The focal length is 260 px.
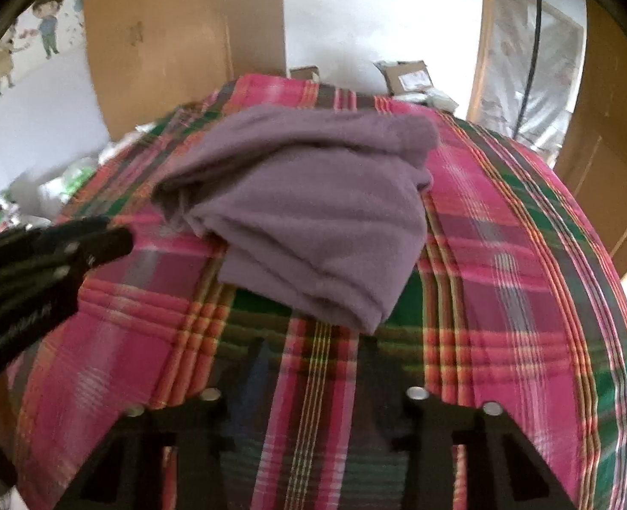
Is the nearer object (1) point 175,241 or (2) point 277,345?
(2) point 277,345

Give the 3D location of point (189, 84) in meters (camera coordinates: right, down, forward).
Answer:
(-0.462, -0.654, 0.763)

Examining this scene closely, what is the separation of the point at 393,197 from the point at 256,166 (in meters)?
0.088

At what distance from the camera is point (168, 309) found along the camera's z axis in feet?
0.494

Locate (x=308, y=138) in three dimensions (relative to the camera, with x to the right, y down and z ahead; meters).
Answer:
(-0.003, -0.072, 0.151)

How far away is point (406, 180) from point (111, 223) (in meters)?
0.278

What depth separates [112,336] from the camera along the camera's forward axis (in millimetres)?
135

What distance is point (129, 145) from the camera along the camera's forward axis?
33.6cm

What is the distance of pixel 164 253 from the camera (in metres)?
0.185

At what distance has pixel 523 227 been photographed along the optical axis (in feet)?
0.664

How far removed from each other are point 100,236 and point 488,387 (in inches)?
9.15

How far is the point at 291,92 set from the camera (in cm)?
45.2

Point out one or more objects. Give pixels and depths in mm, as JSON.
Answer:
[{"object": "folded purple garment", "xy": [312, 218], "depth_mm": 135}, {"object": "plaid bedcover", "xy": [508, 282], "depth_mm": 157}]

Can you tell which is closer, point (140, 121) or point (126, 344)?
point (126, 344)

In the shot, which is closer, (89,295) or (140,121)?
(89,295)

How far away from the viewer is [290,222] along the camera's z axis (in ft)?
0.441

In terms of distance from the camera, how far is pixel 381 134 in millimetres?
151

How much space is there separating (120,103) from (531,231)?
4.831ft
